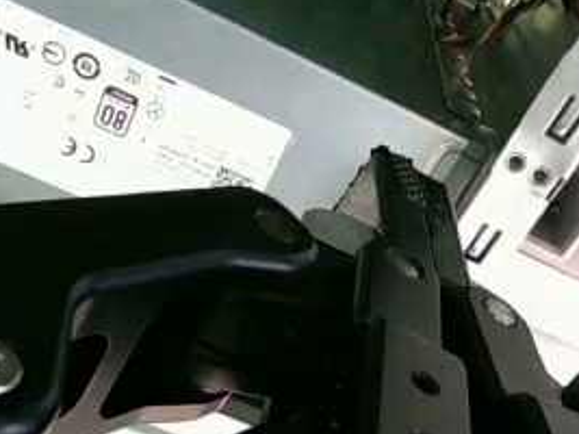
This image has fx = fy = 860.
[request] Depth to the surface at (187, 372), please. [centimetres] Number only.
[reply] 11
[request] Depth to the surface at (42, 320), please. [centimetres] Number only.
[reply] 8
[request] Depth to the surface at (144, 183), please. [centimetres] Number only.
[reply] 23
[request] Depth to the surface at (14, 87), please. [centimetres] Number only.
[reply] 22
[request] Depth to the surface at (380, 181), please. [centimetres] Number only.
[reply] 15
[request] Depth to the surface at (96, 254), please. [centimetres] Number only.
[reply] 10
